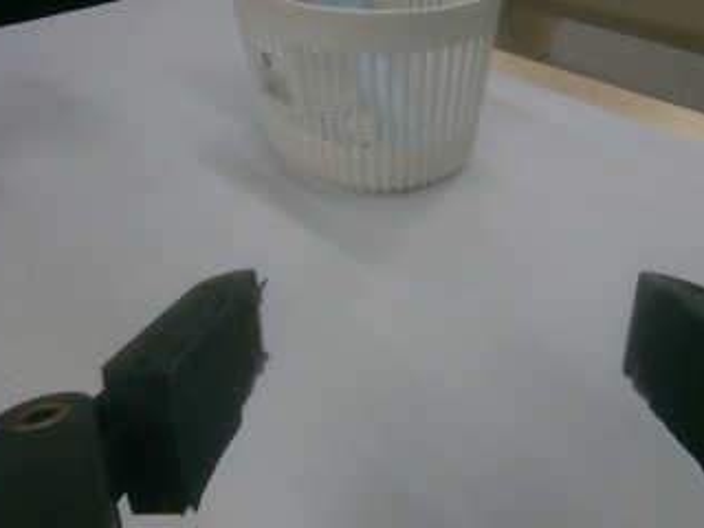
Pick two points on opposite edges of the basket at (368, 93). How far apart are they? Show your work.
Physical size ≈ 12.7 cm
Edges: (260, 95), (482, 95)
Size in pixels = 482 − 260 = 222 px
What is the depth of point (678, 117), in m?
0.415
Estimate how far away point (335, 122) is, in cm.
25.8
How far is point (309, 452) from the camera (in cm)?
17.5
